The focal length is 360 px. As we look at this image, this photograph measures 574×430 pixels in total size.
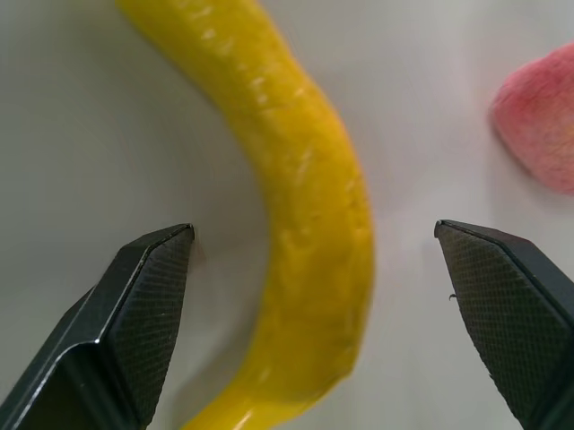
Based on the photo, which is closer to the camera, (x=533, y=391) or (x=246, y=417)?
(x=533, y=391)

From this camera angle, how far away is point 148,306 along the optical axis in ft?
0.226

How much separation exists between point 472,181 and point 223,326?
0.368 ft

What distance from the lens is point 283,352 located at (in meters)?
0.082

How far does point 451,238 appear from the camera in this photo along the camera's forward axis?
93mm

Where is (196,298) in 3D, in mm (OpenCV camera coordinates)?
(-24, 24, 99)

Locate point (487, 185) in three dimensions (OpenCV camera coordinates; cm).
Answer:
(8.5, -1.2, 14.5)

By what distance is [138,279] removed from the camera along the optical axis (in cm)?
6.6

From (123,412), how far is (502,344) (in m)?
0.073

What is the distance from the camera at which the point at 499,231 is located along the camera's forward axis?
3.17 inches

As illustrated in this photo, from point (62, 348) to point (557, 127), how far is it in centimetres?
16.0

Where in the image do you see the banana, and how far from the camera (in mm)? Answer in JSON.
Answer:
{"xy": [315, 207], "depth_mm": 76}

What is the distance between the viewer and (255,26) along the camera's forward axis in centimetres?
7.8

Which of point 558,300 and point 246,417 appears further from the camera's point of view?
point 246,417

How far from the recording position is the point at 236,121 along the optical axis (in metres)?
0.080

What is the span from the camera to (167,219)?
0.098 metres

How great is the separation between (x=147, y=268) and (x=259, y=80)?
0.046m
